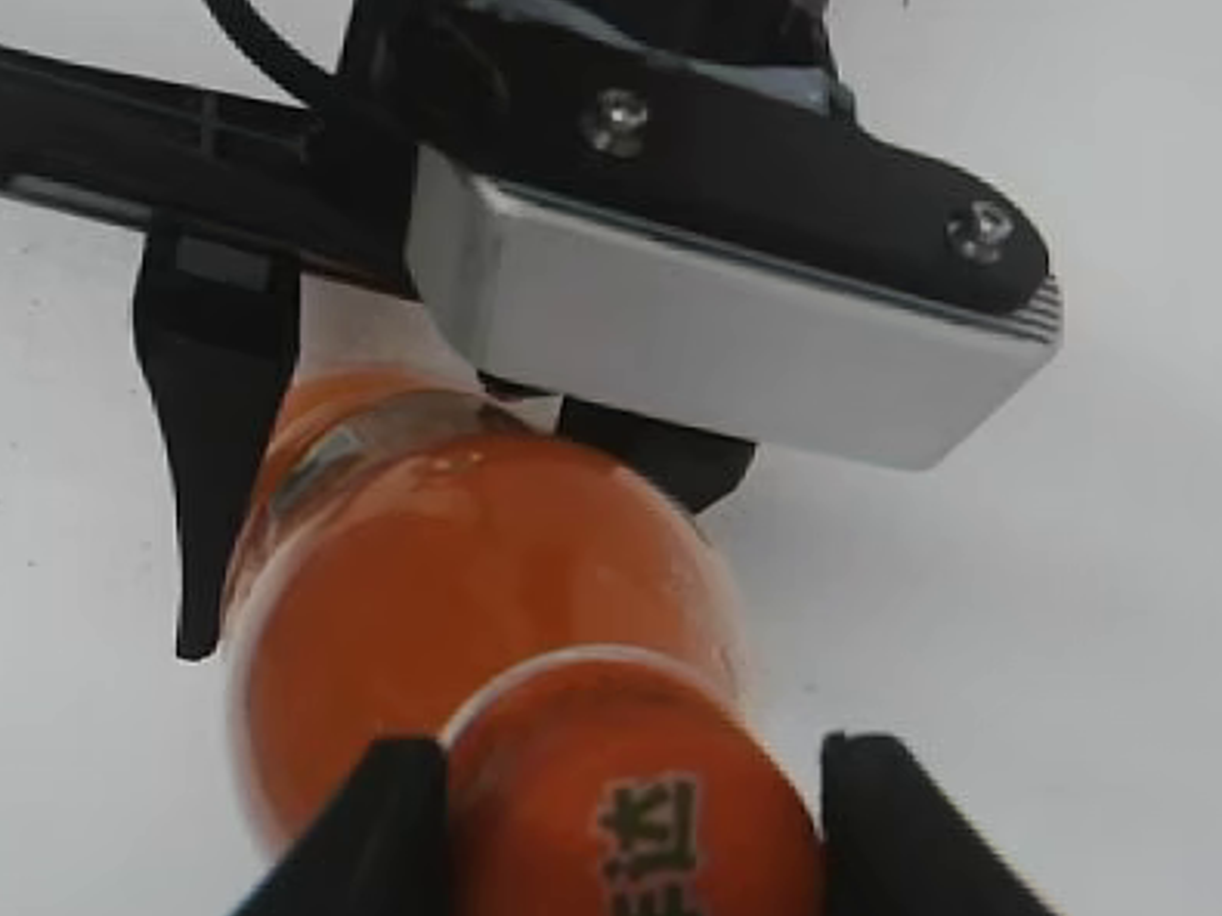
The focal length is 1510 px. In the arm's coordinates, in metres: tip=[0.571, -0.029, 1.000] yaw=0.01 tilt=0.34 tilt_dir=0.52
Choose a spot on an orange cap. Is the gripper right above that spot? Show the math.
Orange cap: at (632, 908)
Where the gripper would land: (639, 855)
Offset right in the image ≈ -0.005 m
Offset up in the image ≈ 0.002 m
Image right, in the arm's axes = (cos(yaw), sin(yaw)) = (cos(0.01), sin(0.01)) = (1.000, 0.010)
Image up, in the arm's axes = (-sin(yaw), cos(yaw)) = (-0.010, 1.000)
Move = offset right × image right + offset up × image up = -0.005 × (1.000, 0.010) + 0.002 × (-0.010, 1.000) = (-0.005, 0.002) m
Goal = tip + move = (0.571, -0.029) + (-0.005, 0.002) = (0.566, -0.027) m
Distance to move = √((-0.005)² + 0.002²) = 0.005 m
Lined up (within 0.02 m)? 0.005 < 0.02, so yes
